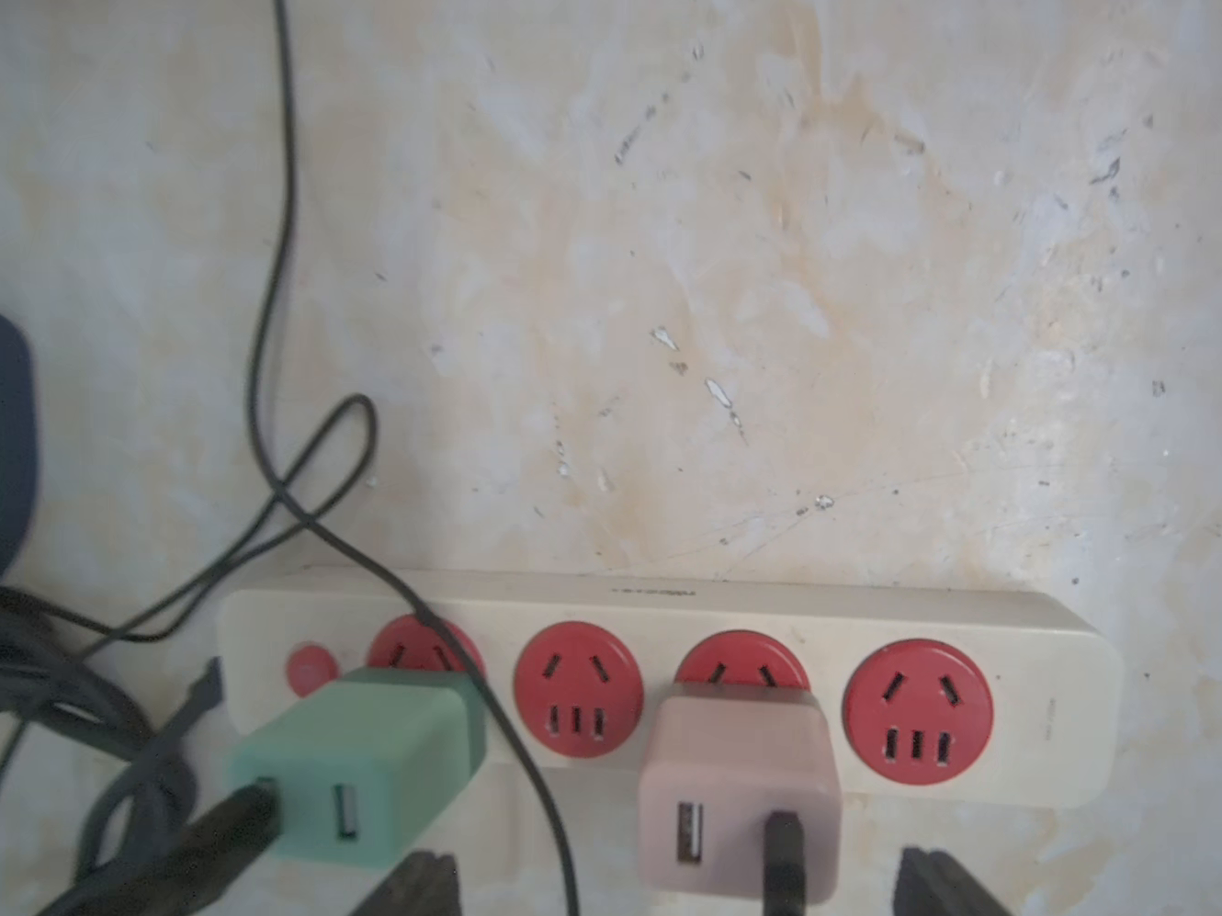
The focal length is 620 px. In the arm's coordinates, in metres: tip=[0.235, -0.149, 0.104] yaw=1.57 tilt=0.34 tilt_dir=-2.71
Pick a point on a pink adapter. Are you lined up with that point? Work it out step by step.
Pink adapter: pixel (739, 756)
Where the gripper would land: (676, 770)
Gap right in the picture: about 0.011 m
Gap up in the picture: about 0.001 m
Picture right, in the arm's axes = (cos(yaw), sin(yaw)) = (cos(1.57), sin(1.57)) = (0.001, 1.000)
Picture up, in the arm's axes = (-sin(yaw), cos(yaw)) = (-1.000, 0.001)
Move = gap right * picture right + gap up * picture up = 0.011 * (0.001, 1.000) + 0.001 * (-1.000, 0.001) = (-0.001, 0.011) m
New position = tip + move = (0.235, -0.149) + (-0.001, 0.011) = (0.234, -0.138) m
Distance to move = sqrt((-0.001)^2 + 0.011^2) = 0.011 m
Lined up (within 0.02 m)? 0.011 < 0.02, so yes
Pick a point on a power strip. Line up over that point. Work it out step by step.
Power strip: pixel (303, 627)
Where the gripper would land: (676, 770)
Gap right in the picture: about -0.112 m
Gap up in the picture: about 0.008 m
Picture right, in the arm's axes = (cos(yaw), sin(yaw)) = (cos(1.57), sin(1.57)) = (0.001, 1.000)
Picture up, in the arm's axes = (-sin(yaw), cos(yaw)) = (-1.000, 0.001)
Move = gap right * picture right + gap up * picture up = -0.112 * (0.001, 1.000) + 0.008 * (-1.000, 0.001) = (-0.008, -0.112) m
New position = tip + move = (0.235, -0.149) + (-0.008, -0.112) = (0.227, -0.261) m
Distance to move = sqrt((-0.008)^2 + (-0.112)^2) = 0.112 m
Lined up to begin with (within 0.02 m)? 0.112 >= 0.02, so no
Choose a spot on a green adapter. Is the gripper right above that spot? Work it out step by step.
Green adapter: pixel (371, 752)
Where the gripper would land: (676, 770)
Gap right in the picture: about -0.063 m
Gap up in the picture: about 0.000 m
Picture right, in the arm's axes = (cos(yaw), sin(yaw)) = (cos(1.57), sin(1.57)) = (0.001, 1.000)
Picture up, in the arm's axes = (-sin(yaw), cos(yaw)) = (-1.000, 0.001)
Move = gap right * picture right + gap up * picture up = -0.063 * (0.001, 1.000) + 0.000 * (-1.000, 0.001) = (0.000, -0.063) m
New position = tip + move = (0.235, -0.149) + (0.000, -0.063) = (0.235, -0.212) m
Distance to move = sqrt(0.000^2 + (-0.063)^2) = 0.063 m
Lined up (within 0.02 m)? 0.063 >= 0.02, so no
